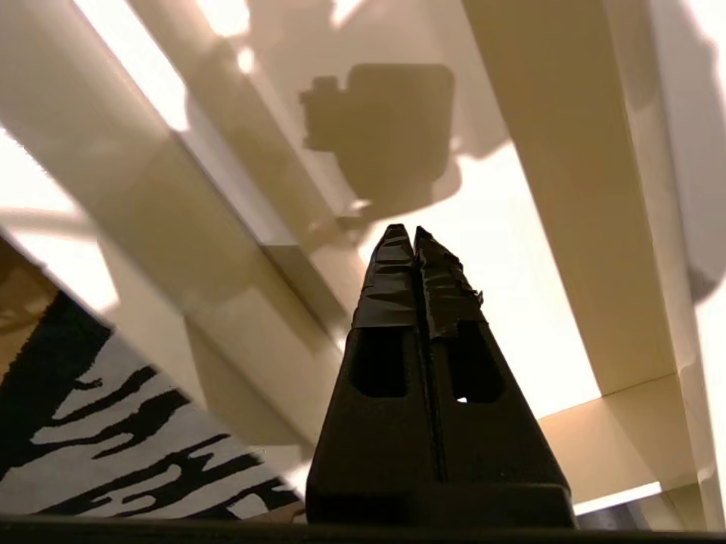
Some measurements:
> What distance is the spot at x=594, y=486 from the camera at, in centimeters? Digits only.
30.6
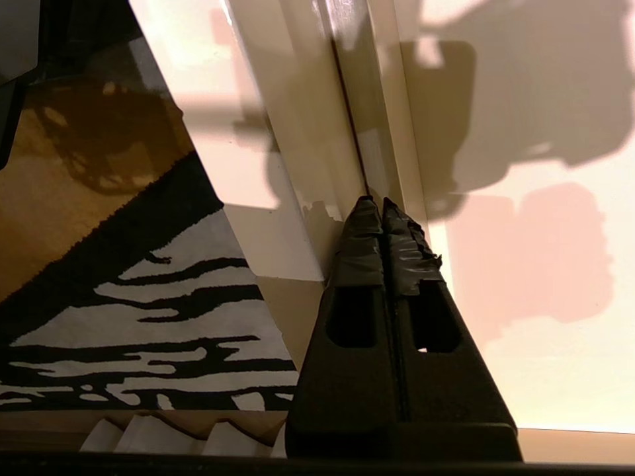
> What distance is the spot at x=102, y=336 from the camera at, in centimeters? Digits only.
88.8
